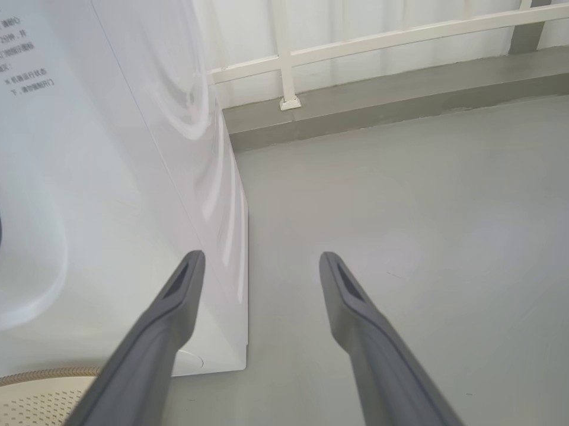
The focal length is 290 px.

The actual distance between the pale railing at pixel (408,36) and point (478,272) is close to 0.89 m.
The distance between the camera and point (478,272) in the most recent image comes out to 0.57 m.
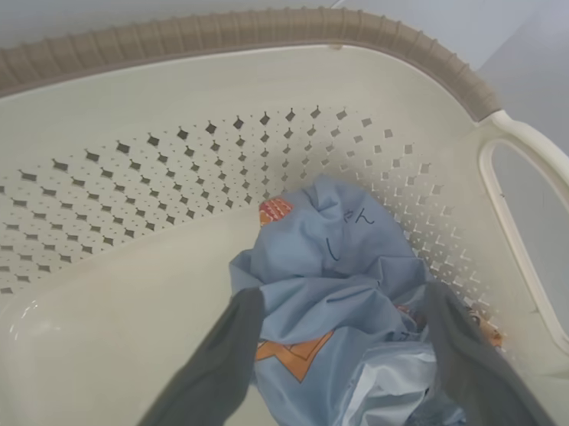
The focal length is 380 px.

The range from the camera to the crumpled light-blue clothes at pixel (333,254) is 0.19 m.
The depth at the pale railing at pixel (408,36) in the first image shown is 1.08 m.
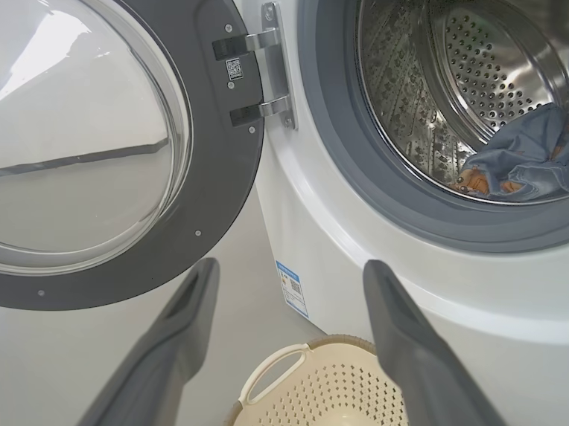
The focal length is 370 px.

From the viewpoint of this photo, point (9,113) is 0.36 m away.
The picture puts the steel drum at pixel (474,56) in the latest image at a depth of 0.62 m.
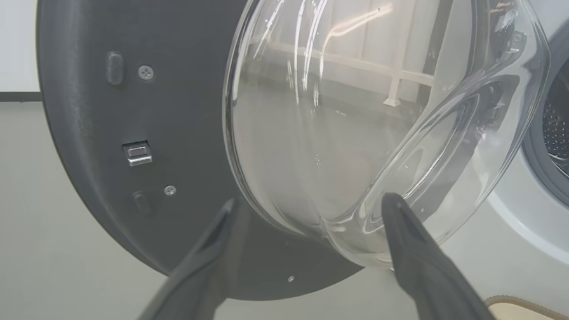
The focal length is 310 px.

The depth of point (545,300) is 0.48 m.
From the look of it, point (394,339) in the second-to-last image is 0.08 m from the camera.
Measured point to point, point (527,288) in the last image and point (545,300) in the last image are 0.03 m apart.
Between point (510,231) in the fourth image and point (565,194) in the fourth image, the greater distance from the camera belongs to point (510,231) in the fourth image.
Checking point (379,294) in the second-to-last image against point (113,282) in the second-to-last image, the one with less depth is point (379,294) in the second-to-last image.
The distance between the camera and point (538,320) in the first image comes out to 0.48 m.
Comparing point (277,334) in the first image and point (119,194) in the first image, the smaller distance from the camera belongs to point (119,194) in the first image.
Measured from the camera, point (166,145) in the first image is 0.28 m away.
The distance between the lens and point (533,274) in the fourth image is 0.48 m.
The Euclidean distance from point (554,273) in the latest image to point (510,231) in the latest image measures 0.09 m.
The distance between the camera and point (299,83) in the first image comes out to 1.23 m.
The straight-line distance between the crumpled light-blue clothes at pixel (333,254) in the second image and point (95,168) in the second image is 0.13 m.
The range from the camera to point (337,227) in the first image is 0.73 m.
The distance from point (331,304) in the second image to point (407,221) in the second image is 0.12 m.
